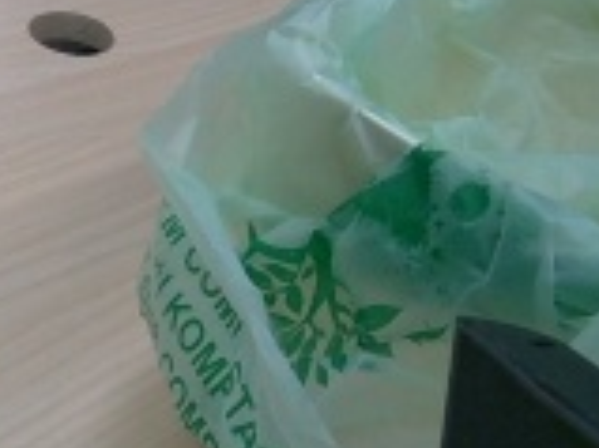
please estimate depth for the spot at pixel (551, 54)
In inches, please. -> ~11.1in
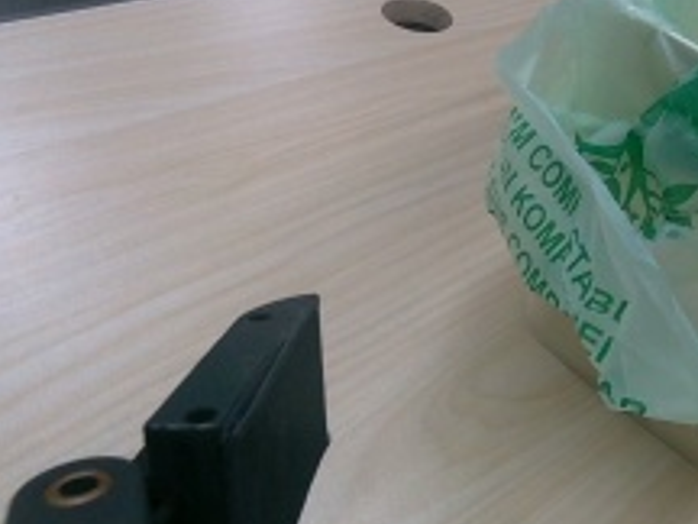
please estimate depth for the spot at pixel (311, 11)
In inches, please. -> ~18.9in
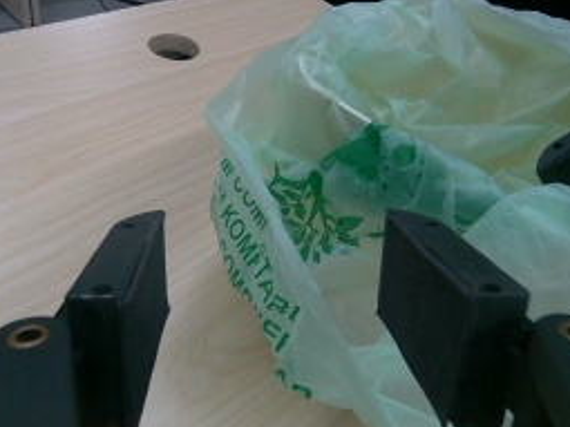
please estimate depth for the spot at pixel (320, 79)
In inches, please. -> ~7.1in
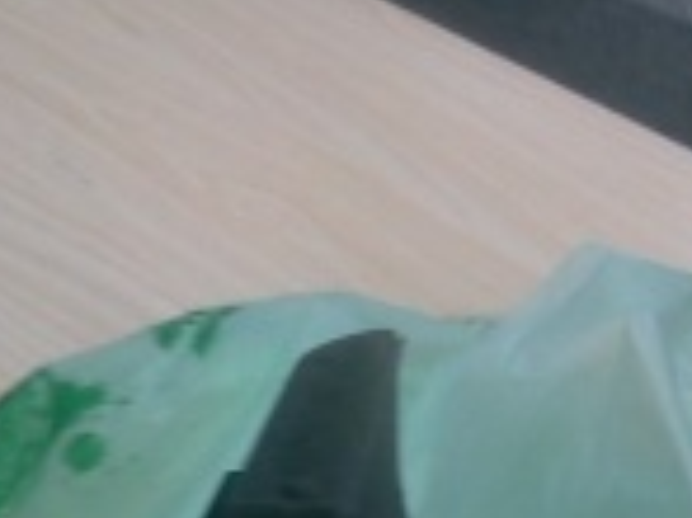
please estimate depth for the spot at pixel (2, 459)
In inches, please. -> ~8.6in
